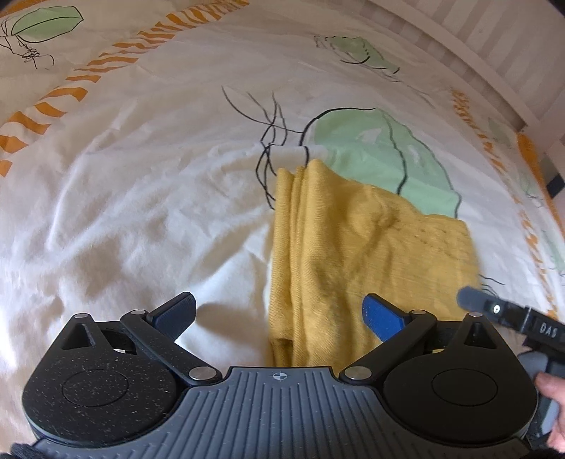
(1) Find the depth of the spot at pixel (428,161).
A: 9.0 inches B: 13.3 inches
Solution: B
(2) Find the depth of the spot at pixel (341,252).
A: 1.5 inches B: 6.8 inches C: 3.2 inches
Solution: B
(3) Find the depth of the spot at pixel (143,45).
A: 26.7 inches B: 17.5 inches C: 11.5 inches
Solution: C
(4) Find the depth of the spot at pixel (116,289).
A: 5.1 inches B: 3.1 inches C: 1.1 inches D: 1.8 inches
Solution: A
(5) Find the depth of the spot at pixel (163,293).
A: 11.6 inches B: 50.9 inches C: 5.6 inches D: 24.3 inches
Solution: C
(6) Find the depth of the spot at pixel (219,228).
A: 14.7 inches B: 3.3 inches C: 30.9 inches D: 7.0 inches
Solution: D
(7) Let me know the depth of the spot at pixel (81,72).
A: 8.9 inches B: 17.0 inches C: 32.5 inches
Solution: A
(8) Please estimate how far the spot at pixel (428,161) lies from the spot at pixel (143,45).
A: 18.9 inches B: 11.9 inches
Solution: A
